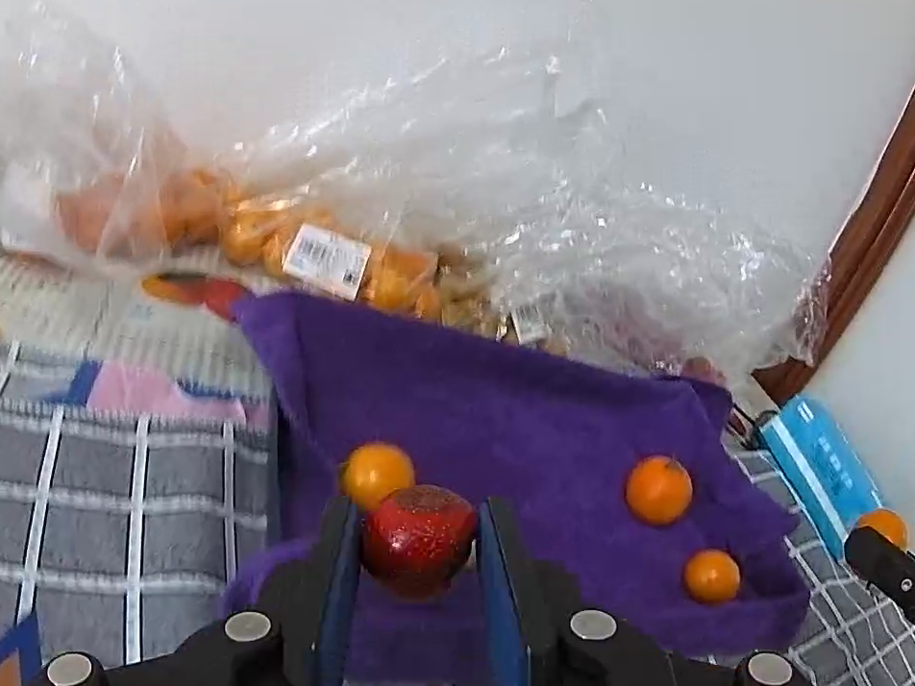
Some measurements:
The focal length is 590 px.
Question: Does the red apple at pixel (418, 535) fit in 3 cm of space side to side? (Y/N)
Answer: Y.

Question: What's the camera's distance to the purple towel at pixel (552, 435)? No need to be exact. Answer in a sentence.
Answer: The z-distance from the camera to the purple towel at pixel (552, 435) is 38 cm.

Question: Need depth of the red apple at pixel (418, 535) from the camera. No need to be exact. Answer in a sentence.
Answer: In this image, the depth of the red apple at pixel (418, 535) is roughly 11 cm.

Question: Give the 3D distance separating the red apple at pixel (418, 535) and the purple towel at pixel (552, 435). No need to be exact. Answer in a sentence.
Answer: From the red apple at pixel (418, 535) to the purple towel at pixel (552, 435) it is 29 cm.

